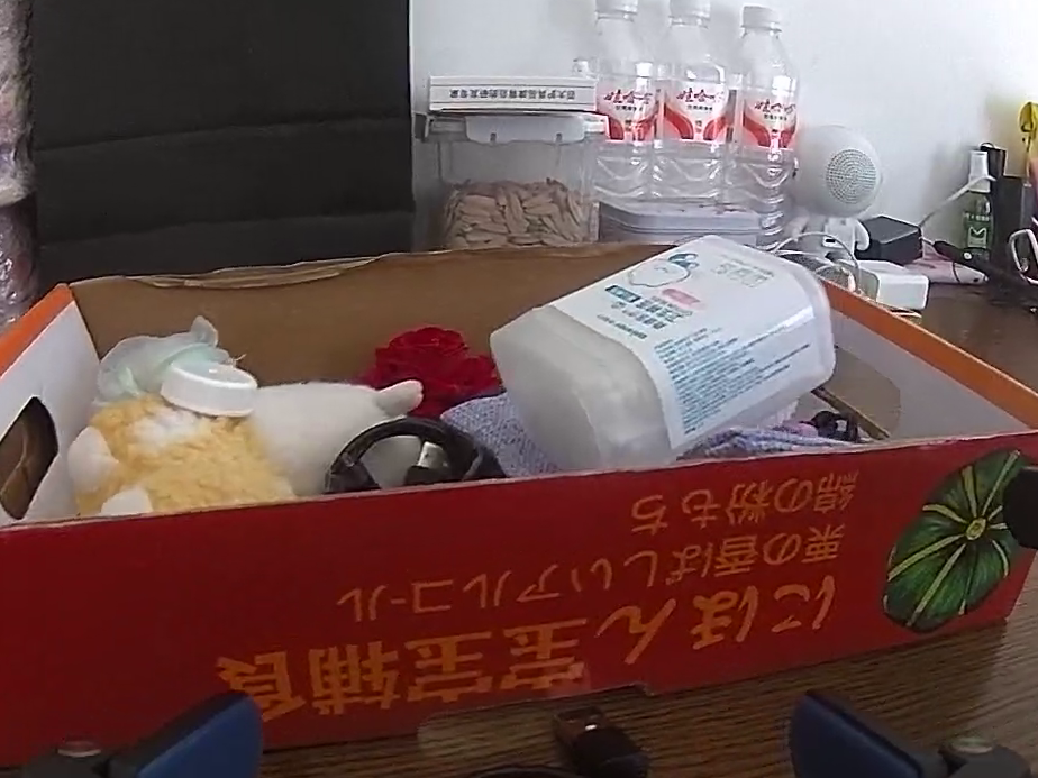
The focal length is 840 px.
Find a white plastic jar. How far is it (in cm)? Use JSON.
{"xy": [703, 340], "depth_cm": 21.3}
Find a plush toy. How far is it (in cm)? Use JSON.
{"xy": [217, 437], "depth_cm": 22.4}
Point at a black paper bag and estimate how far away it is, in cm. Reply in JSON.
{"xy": [224, 108], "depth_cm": 46.9}
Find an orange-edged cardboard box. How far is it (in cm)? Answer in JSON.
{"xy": [17, 624], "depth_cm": 14.8}
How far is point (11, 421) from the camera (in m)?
0.245
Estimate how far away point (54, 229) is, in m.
0.474
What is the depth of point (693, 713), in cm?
20.8
